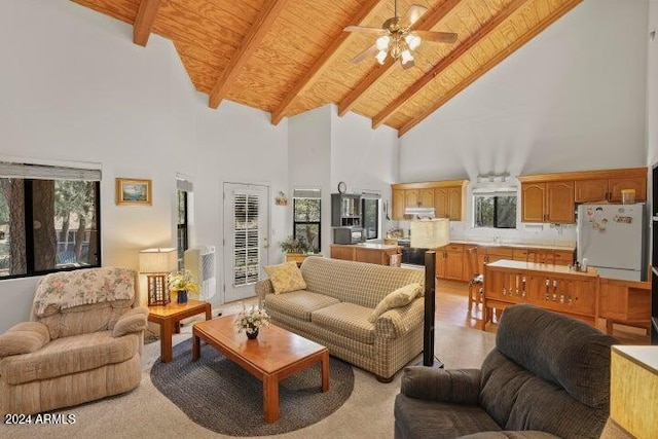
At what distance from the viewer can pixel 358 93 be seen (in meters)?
5.98

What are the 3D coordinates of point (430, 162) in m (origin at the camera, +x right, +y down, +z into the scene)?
(2.53, -1.41, 7.77)

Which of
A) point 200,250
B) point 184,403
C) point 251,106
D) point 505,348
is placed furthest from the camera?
point 251,106

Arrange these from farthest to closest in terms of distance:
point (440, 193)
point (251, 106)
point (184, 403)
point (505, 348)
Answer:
point (440, 193) → point (251, 106) → point (184, 403) → point (505, 348)

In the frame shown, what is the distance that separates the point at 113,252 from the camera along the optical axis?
3.72m

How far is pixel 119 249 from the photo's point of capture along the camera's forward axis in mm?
3768

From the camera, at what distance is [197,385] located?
2.85 meters

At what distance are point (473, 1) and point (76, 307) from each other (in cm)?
639

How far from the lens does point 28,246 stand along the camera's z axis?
127 inches

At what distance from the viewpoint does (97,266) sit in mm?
3625

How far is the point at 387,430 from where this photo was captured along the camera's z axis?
2297mm

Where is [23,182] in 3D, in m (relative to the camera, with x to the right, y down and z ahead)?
(-3.15, -0.38, 3.20)

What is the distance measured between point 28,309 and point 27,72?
2397mm

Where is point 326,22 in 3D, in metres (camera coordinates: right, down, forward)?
(-0.04, -2.74, 4.31)

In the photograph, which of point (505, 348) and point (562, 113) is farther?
point (562, 113)

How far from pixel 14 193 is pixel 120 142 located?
112 cm

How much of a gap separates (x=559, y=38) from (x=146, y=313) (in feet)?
26.3

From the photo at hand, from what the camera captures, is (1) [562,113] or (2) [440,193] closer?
(1) [562,113]

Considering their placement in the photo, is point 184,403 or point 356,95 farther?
point 356,95

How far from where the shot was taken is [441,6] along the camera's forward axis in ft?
14.5

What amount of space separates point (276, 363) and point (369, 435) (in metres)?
0.85

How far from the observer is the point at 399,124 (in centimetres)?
804

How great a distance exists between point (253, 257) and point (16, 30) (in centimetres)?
421
